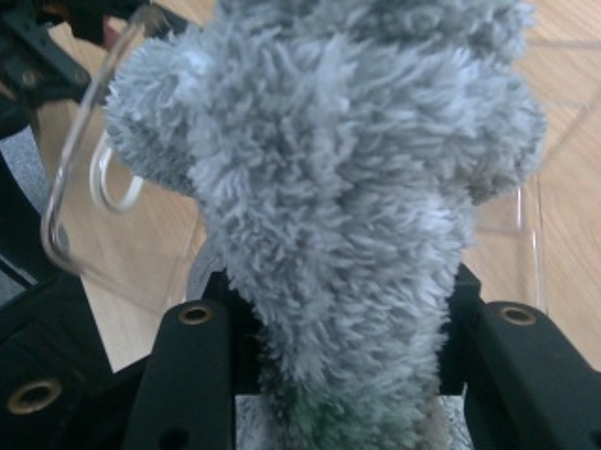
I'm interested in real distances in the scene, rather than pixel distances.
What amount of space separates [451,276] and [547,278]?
0.245 m

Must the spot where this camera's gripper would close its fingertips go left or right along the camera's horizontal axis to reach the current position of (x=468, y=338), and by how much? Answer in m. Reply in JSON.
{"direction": "right", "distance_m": 0.024}

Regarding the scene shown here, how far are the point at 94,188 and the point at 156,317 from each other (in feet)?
0.424

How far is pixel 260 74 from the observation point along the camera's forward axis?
0.198ft

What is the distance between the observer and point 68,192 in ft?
1.110

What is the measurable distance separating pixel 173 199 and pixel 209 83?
27.6 centimetres

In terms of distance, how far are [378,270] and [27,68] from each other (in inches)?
8.10

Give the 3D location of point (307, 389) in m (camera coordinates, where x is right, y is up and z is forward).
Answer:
(0.001, -0.030, 0.073)

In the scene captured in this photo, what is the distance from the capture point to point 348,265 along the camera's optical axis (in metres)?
0.066

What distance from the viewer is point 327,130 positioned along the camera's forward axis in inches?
2.39

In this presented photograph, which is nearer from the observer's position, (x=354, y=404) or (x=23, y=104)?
(x=354, y=404)

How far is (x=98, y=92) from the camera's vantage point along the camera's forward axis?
20.3cm

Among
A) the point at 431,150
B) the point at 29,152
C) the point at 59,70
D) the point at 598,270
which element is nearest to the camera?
the point at 431,150

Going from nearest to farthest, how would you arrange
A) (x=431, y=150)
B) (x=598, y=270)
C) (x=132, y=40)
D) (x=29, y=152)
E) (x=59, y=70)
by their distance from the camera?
(x=431, y=150)
(x=59, y=70)
(x=132, y=40)
(x=598, y=270)
(x=29, y=152)

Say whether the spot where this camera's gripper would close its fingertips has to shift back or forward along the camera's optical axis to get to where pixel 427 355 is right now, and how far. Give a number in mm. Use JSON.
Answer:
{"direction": "back", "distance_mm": 39}

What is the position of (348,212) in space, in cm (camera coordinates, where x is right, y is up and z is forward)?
(0.8, 0.2, 6.5)

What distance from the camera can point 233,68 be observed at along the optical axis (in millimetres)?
61

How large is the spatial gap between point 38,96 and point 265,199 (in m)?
0.186

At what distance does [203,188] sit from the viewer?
0.224 ft

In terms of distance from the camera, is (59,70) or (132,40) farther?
(132,40)

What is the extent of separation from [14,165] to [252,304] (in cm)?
127.7

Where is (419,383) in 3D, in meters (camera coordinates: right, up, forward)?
(0.022, -0.029, 0.074)

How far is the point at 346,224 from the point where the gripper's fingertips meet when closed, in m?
0.048

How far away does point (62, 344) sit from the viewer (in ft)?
1.199

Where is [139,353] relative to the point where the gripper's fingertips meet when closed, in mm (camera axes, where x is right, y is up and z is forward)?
(-117, -82, 165)

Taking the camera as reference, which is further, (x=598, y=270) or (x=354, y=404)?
(x=598, y=270)

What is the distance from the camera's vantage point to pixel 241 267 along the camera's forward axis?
0.233 feet
